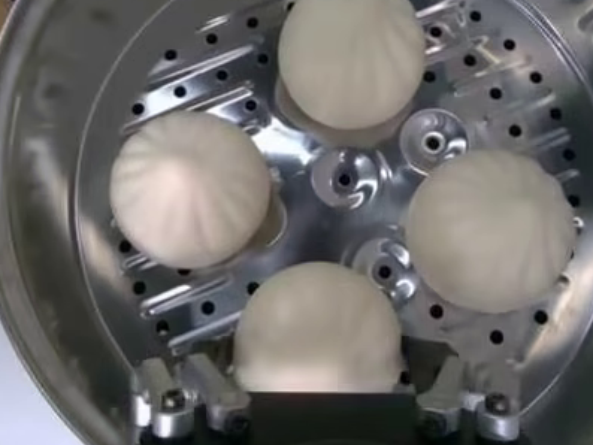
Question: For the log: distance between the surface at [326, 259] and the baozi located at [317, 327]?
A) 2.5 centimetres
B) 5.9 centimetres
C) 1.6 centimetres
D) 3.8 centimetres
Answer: D

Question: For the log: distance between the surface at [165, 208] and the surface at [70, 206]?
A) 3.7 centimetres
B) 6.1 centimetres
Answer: B

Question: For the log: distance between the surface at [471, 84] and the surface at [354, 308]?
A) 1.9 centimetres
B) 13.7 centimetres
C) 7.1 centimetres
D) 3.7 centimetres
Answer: B

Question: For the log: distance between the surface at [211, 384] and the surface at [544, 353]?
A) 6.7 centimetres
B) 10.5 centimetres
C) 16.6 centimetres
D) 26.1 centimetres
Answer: C

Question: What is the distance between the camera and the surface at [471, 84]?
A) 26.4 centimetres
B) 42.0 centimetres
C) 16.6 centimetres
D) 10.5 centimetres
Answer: A

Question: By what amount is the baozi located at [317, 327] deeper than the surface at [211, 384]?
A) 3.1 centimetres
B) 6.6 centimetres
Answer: B

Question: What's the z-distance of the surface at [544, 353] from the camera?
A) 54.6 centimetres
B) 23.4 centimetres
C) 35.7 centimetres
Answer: B

